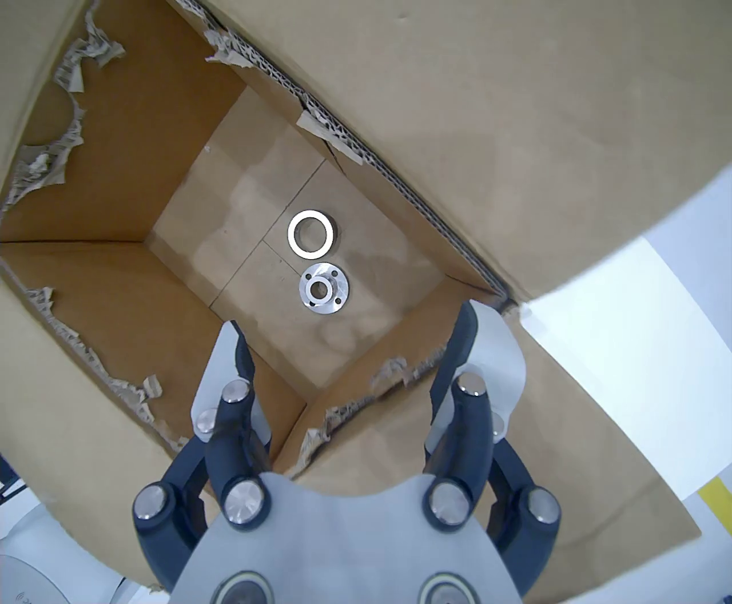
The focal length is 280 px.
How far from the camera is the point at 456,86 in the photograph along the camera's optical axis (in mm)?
104

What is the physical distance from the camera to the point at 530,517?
0.214 feet

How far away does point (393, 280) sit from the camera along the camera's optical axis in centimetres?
30.5

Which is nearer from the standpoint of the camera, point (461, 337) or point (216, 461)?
point (216, 461)

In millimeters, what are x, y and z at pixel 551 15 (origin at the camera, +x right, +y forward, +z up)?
(62, 84, 94)

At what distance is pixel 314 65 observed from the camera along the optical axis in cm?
12.0

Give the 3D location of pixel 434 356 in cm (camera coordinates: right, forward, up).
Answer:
(3.8, 15.4, -3.4)

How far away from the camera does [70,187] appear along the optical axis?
206 mm

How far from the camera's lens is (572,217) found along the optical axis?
10.7 centimetres

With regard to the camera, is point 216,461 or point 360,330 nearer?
point 216,461

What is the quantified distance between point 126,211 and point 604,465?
425mm

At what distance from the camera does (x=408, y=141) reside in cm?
11.8

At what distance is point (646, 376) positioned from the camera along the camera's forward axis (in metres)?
0.288

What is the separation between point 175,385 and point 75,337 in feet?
0.277

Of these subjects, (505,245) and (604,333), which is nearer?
(505,245)

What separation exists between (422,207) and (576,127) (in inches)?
2.56

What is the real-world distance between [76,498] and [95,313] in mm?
146
